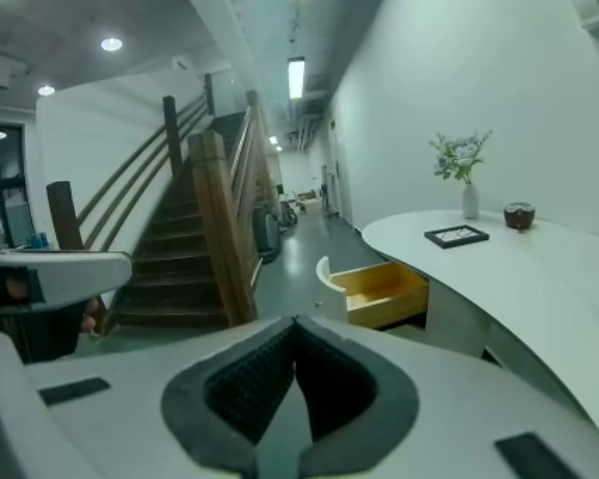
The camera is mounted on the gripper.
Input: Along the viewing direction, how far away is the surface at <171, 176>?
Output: 108.1 in
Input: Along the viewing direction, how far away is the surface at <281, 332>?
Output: 4.0 in
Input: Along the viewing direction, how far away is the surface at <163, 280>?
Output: 66.4 in
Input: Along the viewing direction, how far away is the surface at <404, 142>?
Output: 50.2 in
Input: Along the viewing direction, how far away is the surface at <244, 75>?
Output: 84.0 in
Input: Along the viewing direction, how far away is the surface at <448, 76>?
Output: 27.5 in
